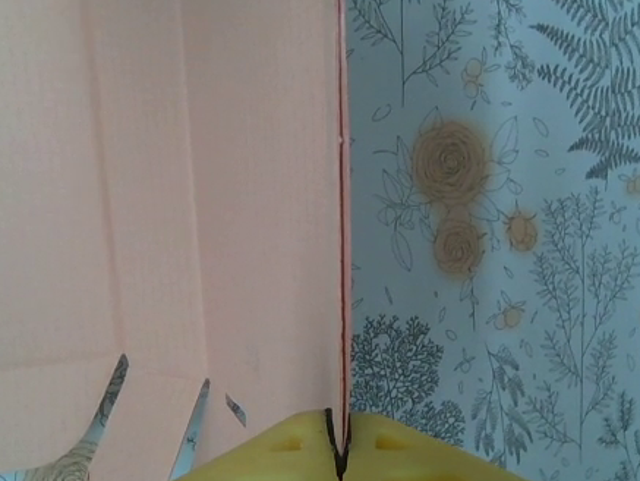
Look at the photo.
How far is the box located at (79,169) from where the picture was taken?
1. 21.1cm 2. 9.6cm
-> 1. 21.1cm
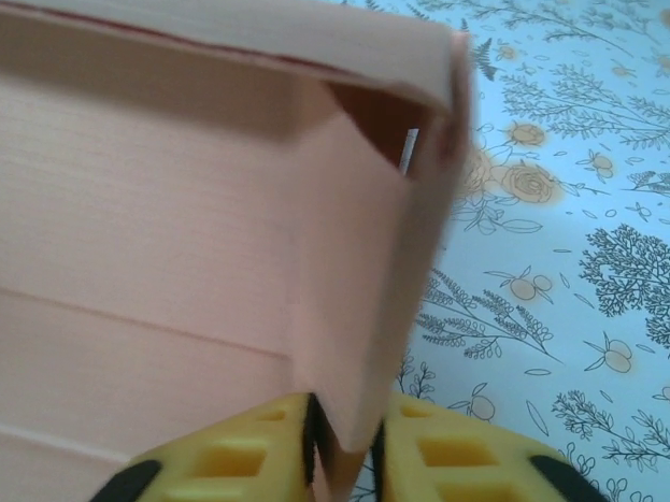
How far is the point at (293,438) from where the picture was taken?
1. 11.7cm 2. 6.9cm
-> 2. 6.9cm
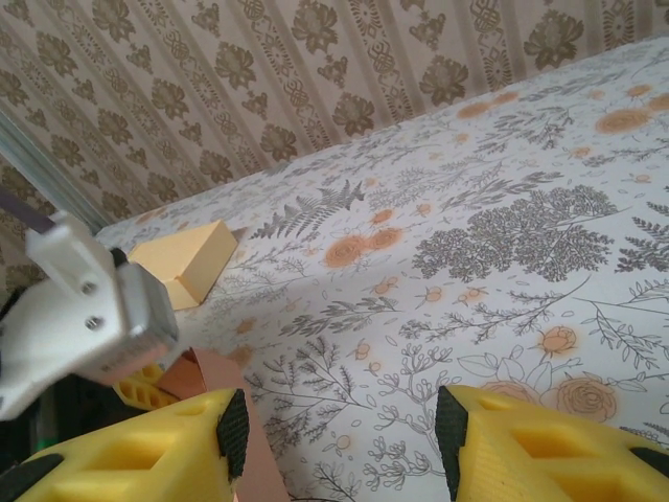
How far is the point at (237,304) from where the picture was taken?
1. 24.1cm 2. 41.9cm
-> 2. 41.9cm
